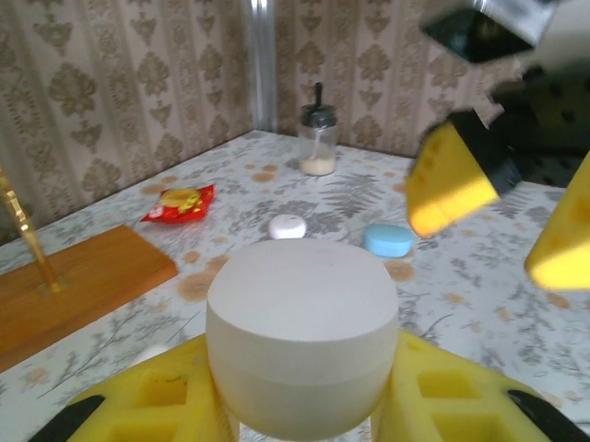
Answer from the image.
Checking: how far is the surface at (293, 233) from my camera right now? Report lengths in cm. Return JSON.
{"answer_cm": 44.8}
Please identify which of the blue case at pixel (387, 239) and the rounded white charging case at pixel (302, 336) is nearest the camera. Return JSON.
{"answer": "rounded white charging case"}
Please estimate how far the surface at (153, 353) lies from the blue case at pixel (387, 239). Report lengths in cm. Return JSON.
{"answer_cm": 26.9}
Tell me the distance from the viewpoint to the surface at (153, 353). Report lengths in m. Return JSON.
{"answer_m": 0.303}
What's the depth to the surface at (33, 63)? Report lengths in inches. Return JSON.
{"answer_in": 17.6}
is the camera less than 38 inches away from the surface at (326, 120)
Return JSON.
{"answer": true}
